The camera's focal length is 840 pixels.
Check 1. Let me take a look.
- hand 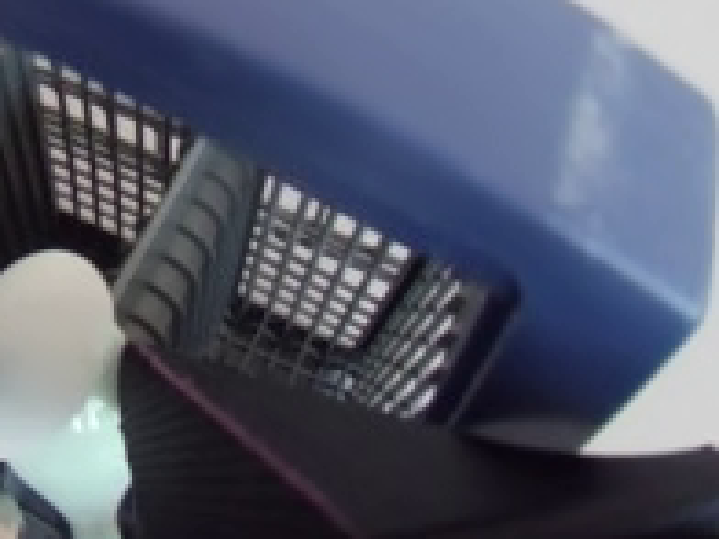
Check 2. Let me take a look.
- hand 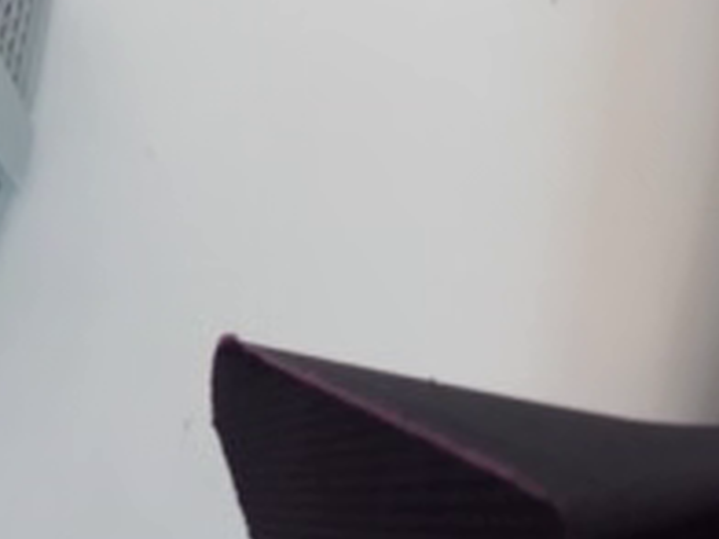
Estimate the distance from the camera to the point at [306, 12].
approx. 10.2 in
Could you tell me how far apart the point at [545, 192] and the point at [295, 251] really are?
approx. 3.2 in
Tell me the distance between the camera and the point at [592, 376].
approx. 9.6 in
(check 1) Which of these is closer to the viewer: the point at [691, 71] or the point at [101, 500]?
the point at [101, 500]
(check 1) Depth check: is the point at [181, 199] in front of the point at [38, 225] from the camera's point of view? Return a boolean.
true
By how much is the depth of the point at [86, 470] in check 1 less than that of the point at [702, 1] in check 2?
6.5 in
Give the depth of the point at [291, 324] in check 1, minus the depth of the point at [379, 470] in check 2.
6.6 in
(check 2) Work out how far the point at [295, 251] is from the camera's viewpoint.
approx. 9.4 in
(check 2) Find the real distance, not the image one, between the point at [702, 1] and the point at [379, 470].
approx. 10.5 in
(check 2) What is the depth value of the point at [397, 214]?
approx. 9.7 in
